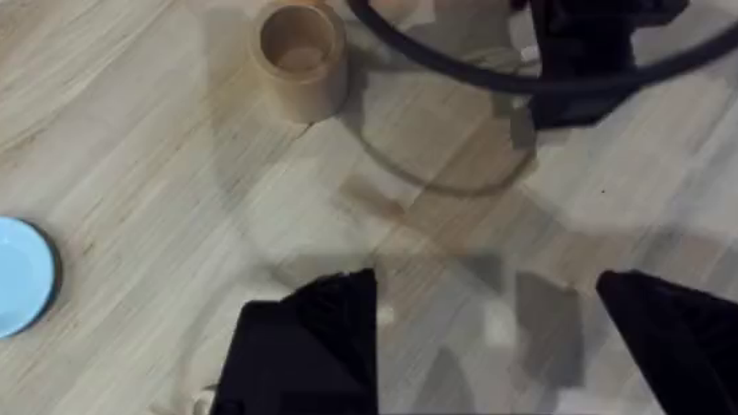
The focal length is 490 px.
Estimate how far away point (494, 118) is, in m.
0.351
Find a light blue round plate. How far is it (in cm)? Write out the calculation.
Location: (2, 273)
Edges: (7, 217), (7, 336)
Size in pixels = 336 − 217 = 119 px
True size ≈ 7.6 cm
Distance from the camera = focal length × true size / size in pixels = 490 × 7.6 / 119 = 31.3 cm
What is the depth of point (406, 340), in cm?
32.3
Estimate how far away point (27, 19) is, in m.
0.349
